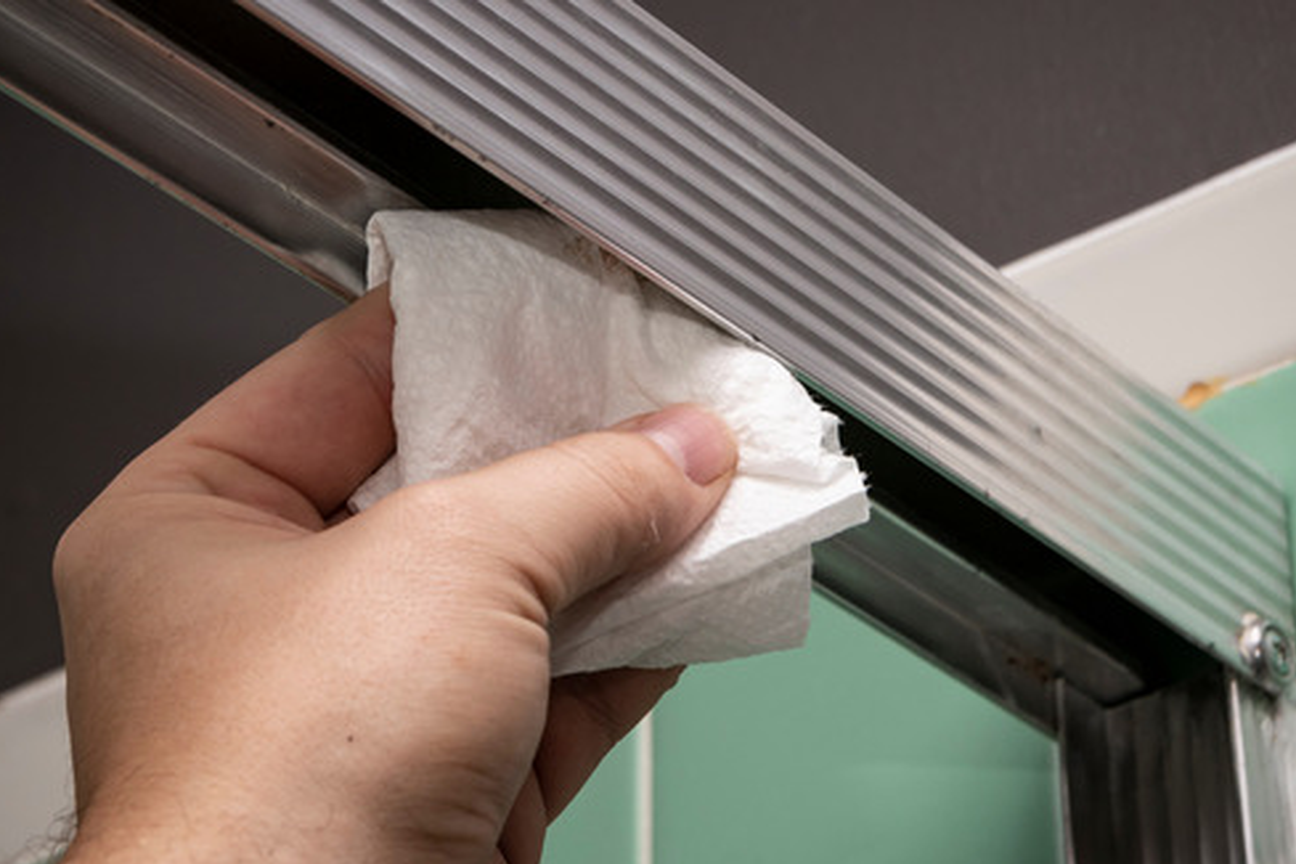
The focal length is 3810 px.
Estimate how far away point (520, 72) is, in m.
0.696
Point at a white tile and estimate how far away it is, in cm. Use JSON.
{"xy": [1294, 242], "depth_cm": 88.4}
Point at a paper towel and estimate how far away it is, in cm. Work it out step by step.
Pixel: (592, 372)
Endpoints: (375, 218), (804, 600)
Size in pixels = √((804 − 375)² + (600 − 218)²) = 574 px
Real size ≈ 10.7 cm
Distance = focal length × real size ÷ size in pixels = 3810 × 10.7 ÷ 574 = 71.0 cm
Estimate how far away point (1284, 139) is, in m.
0.899
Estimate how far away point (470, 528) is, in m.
0.678
